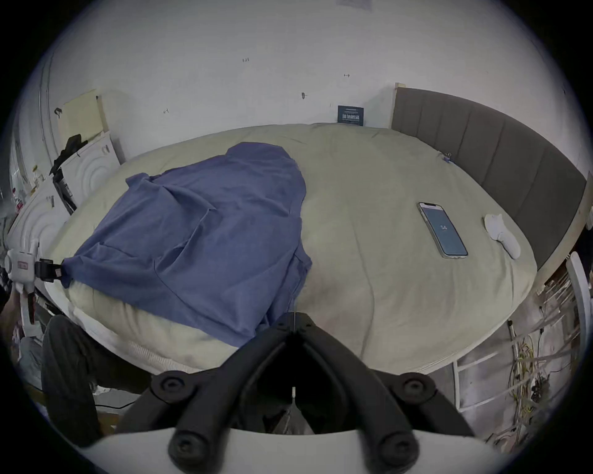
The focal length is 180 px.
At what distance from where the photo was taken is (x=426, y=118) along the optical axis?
548 millimetres

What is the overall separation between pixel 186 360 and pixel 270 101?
4.055ft

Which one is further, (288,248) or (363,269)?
(288,248)

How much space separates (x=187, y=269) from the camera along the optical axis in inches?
8.59

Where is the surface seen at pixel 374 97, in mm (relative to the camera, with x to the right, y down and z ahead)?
(514, -921, 836)

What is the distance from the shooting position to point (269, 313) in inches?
7.12

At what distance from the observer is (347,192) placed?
343 millimetres

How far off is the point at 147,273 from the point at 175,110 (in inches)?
50.61

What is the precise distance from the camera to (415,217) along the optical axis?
29.0 centimetres

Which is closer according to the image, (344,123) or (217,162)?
(217,162)

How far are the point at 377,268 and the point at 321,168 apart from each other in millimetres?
294

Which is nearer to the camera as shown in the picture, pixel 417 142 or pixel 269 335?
pixel 269 335

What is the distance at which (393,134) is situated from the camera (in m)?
0.705

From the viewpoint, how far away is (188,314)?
0.179 meters

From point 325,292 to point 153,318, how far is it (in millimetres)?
241

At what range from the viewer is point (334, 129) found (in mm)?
742

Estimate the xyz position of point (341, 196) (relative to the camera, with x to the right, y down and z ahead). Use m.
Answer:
(0.089, -0.081, 0.334)

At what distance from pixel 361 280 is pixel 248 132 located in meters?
0.891

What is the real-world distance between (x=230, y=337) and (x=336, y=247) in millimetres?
185

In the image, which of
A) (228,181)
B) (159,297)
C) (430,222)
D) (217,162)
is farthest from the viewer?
(217,162)

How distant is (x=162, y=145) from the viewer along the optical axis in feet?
3.232

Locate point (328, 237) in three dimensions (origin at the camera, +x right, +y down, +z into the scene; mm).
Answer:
(49, 0, 266)

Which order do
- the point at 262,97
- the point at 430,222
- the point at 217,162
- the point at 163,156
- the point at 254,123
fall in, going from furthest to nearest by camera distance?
the point at 254,123 → the point at 262,97 → the point at 163,156 → the point at 217,162 → the point at 430,222
